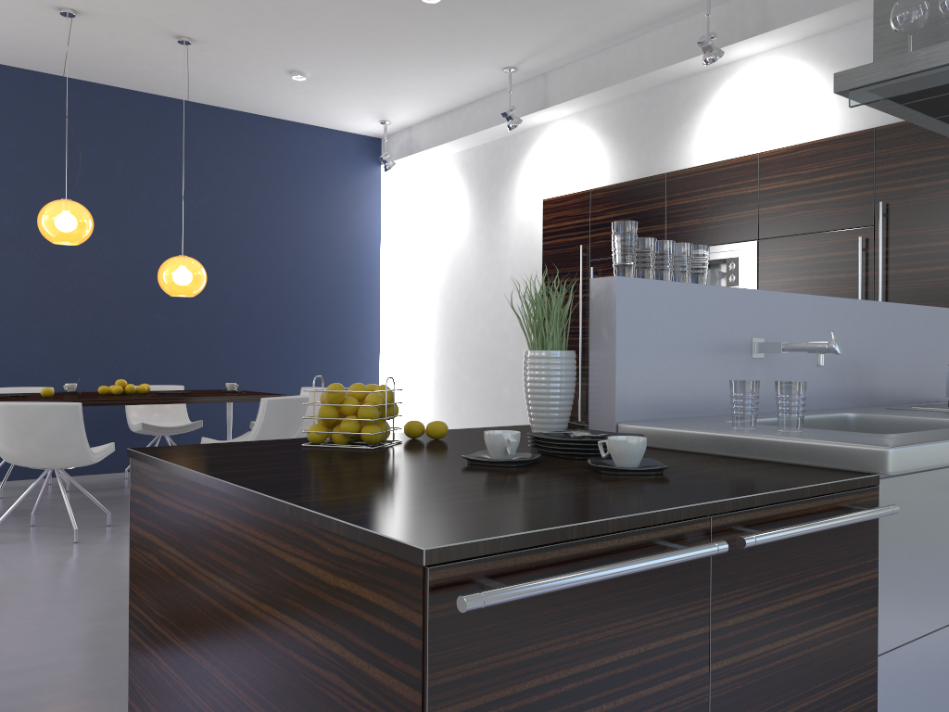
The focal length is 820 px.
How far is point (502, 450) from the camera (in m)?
1.73
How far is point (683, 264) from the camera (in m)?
2.40
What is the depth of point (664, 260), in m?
2.35
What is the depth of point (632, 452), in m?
1.62
